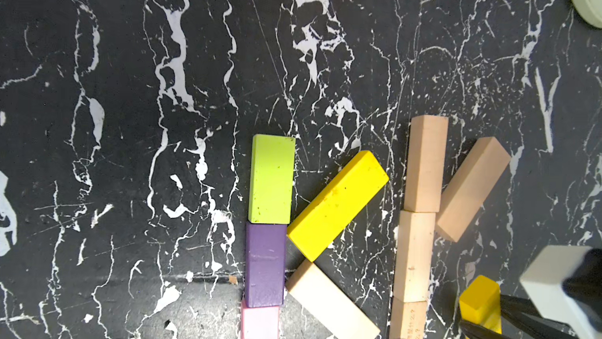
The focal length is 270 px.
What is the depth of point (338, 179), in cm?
21.1
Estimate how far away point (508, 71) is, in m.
0.25
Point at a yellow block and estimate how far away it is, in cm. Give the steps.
Position in the image: (359, 181)
Edges: (297, 247), (377, 161)
Size in pixels = sqrt((377 - 297)^2 + (247 - 161)^2) = 117 px
Actual size: about 9.0 cm
Depth = focal length * actual size / size in pixels = 270 * 9.0 / 117 = 20.8 cm
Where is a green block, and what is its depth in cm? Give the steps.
Position in the image: (272, 161)
Edges: (251, 178), (292, 181)
Size in pixels = sqrt((292 - 251)^2 + (181 - 178)^2) = 41 px
Actual size: about 3.1 cm
Depth = focal length * actual size / size in pixels = 270 * 3.1 / 41 = 20.4 cm
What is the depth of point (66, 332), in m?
0.19
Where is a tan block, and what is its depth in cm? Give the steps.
Position in the image: (427, 138)
Edges: (407, 162), (443, 165)
Size in pixels = sqrt((443 - 407)^2 + (165 - 162)^2) = 36 px
Actual size: about 3.0 cm
Depth = focal length * actual size / size in pixels = 270 * 3.0 / 36 = 22.5 cm
